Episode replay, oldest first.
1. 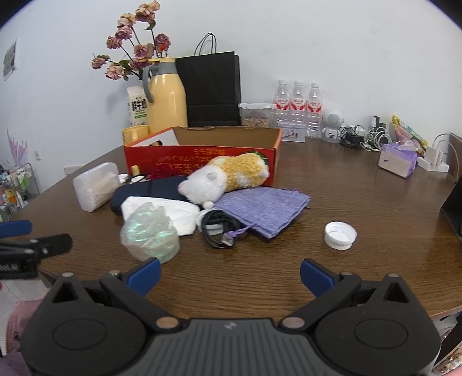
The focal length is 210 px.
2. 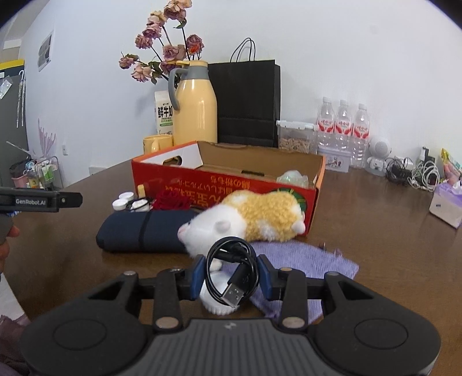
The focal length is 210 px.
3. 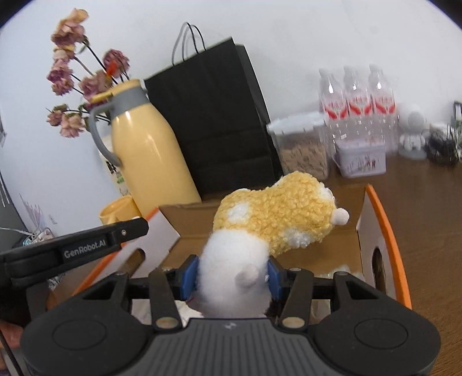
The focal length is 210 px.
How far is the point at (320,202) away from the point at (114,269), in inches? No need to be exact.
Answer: 11 inches
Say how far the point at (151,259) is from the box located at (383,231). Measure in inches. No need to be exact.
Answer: 12 inches
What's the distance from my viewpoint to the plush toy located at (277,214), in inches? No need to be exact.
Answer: 5 inches
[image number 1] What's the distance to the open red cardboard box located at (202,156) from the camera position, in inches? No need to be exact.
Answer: 15 inches
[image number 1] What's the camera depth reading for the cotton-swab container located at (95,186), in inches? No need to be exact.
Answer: 12 inches
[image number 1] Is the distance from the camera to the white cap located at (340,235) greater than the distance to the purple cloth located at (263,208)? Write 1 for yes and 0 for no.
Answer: 0
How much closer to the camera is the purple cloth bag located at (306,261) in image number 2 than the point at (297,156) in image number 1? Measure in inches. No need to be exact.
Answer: 14 inches
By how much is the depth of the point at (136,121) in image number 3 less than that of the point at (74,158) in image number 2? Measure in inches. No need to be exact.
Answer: 36 inches
